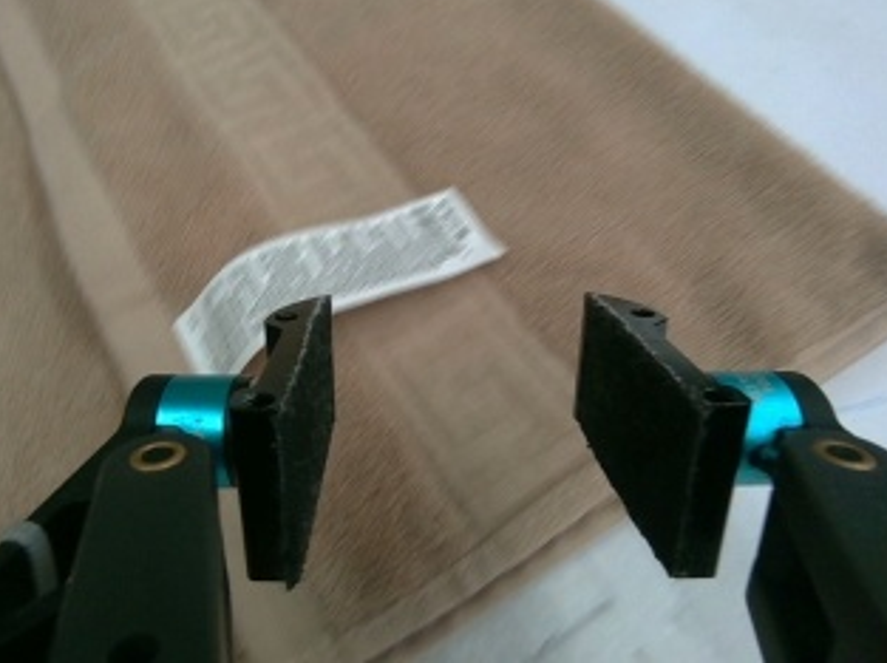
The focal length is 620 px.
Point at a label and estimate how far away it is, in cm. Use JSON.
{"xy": [361, 259], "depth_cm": 18.0}
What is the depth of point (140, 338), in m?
0.17
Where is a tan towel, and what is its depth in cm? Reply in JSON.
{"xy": [242, 111], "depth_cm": 22.1}
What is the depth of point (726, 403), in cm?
7.1
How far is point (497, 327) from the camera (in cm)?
17.1
